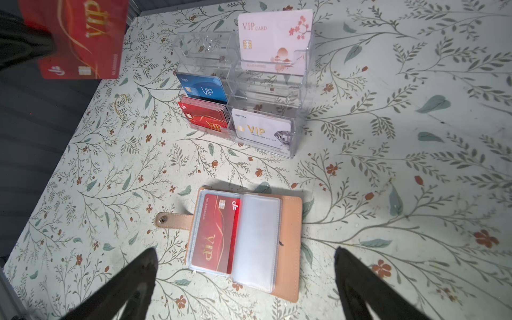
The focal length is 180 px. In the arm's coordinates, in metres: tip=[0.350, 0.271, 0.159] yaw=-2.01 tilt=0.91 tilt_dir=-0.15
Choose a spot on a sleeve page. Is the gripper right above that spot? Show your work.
Sleeve page: pixel (257, 240)
Going straight down, the gripper lands at: (284, 245)
Error right in the picture: about -0.030 m
Error up in the picture: about 0.005 m
Picture right, in the arm's axes = (cos(yaw), sin(yaw)) = (cos(-2.01), sin(-2.01)) = (-0.425, -0.905)
Picture up, in the arm's axes = (-sin(yaw), cos(yaw)) = (0.905, -0.425)
Move = error right * picture right + error up * picture up = -0.030 * (-0.425, -0.905) + 0.005 * (0.905, -0.425) = (0.017, 0.025) m
New position = tip + move = (0.350, 0.271) + (0.017, 0.025) = (0.367, 0.296) m
Length of the move = sqrt(0.017^2 + 0.025^2) = 0.030 m
Lined up (within 0.02 m)? 0.030 >= 0.02, so no
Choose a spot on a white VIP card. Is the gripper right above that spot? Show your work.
White VIP card: pixel (261, 128)
Going straight down, the gripper lands at: (284, 245)
Error right in the picture: about -0.015 m
Error up in the picture: about 0.135 m
Picture right, in the arm's axes = (cos(yaw), sin(yaw)) = (cos(-2.01), sin(-2.01)) = (-0.425, -0.905)
Picture up, in the arm's axes = (-sin(yaw), cos(yaw)) = (0.905, -0.425)
Move = error right * picture right + error up * picture up = -0.015 * (-0.425, -0.905) + 0.135 * (0.905, -0.425) = (0.129, -0.044) m
New position = tip + move = (0.350, 0.271) + (0.129, -0.044) = (0.479, 0.227) m
Length of the move = sqrt(0.129^2 + (-0.044)^2) = 0.136 m
Lined up (within 0.02 m)? 0.136 >= 0.02, so no
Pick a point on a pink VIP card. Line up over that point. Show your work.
Pink VIP card: pixel (274, 41)
Going straight down, the gripper lands at: (284, 245)
Error right in the picture: about 0.021 m, ignoring height (the point only appears left of the landing spot because of the viewpoint)
Error up in the picture: about 0.198 m
Picture right, in the arm's axes = (cos(yaw), sin(yaw)) = (cos(-2.01), sin(-2.01)) = (-0.425, -0.905)
Picture up, in the arm's axes = (-sin(yaw), cos(yaw)) = (0.905, -0.425)
Move = error right * picture right + error up * picture up = 0.021 * (-0.425, -0.905) + 0.198 * (0.905, -0.425) = (0.170, -0.103) m
New position = tip + move = (0.350, 0.271) + (0.170, -0.103) = (0.520, 0.168) m
Length of the move = sqrt(0.170^2 + (-0.103)^2) = 0.199 m
Lined up before the move (within 0.02 m)? 0.199 >= 0.02, so no
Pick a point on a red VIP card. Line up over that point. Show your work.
Red VIP card: pixel (74, 39)
Going straight down, the gripper lands at: (284, 245)
Error right in the picture: about -0.109 m
Error up in the picture: about 0.135 m
Picture right, in the arm's axes = (cos(yaw), sin(yaw)) = (cos(-2.01), sin(-2.01)) = (-0.425, -0.905)
Picture up, in the arm's axes = (-sin(yaw), cos(yaw)) = (0.905, -0.425)
Move = error right * picture right + error up * picture up = -0.109 * (-0.425, -0.905) + 0.135 * (0.905, -0.425) = (0.169, 0.041) m
New position = tip + move = (0.350, 0.271) + (0.169, 0.041) = (0.519, 0.312) m
Length of the move = sqrt(0.169^2 + 0.041^2) = 0.174 m
Lined up before the move (within 0.02 m)? 0.174 >= 0.02, so no
